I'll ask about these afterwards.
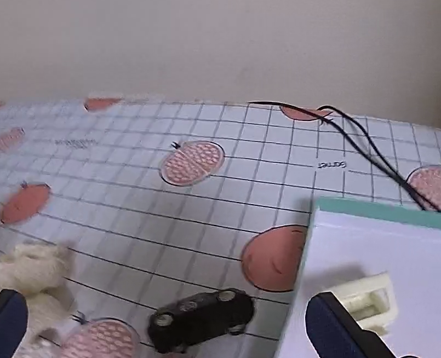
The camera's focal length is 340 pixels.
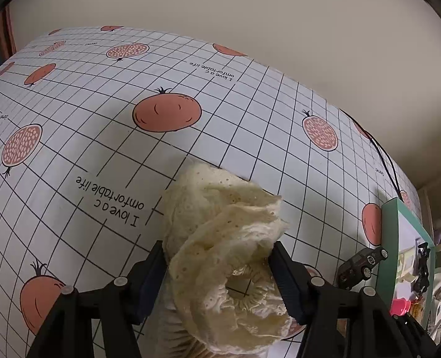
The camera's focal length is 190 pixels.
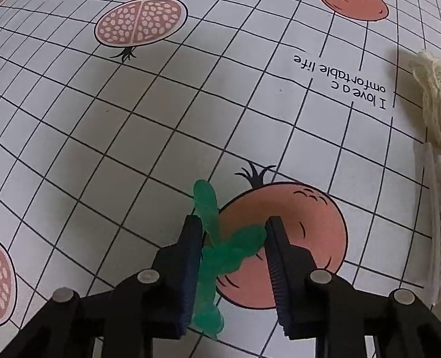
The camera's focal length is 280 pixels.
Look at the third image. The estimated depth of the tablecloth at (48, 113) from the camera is 15.4 centimetres.
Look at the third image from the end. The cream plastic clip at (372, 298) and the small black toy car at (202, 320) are 11.4 centimetres apart.
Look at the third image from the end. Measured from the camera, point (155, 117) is 42.6 centimetres away.
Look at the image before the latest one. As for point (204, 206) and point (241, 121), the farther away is point (241, 121).
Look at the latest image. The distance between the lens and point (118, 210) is 13.5 centimetres.
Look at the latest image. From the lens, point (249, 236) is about 12.5 centimetres away.
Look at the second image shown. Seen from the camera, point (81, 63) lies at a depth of 20.1 centimetres.
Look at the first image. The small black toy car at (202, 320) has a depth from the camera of 20.5 centimetres.
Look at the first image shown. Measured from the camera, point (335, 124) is 36.5 centimetres away.
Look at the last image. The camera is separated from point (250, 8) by 18.1 centimetres.
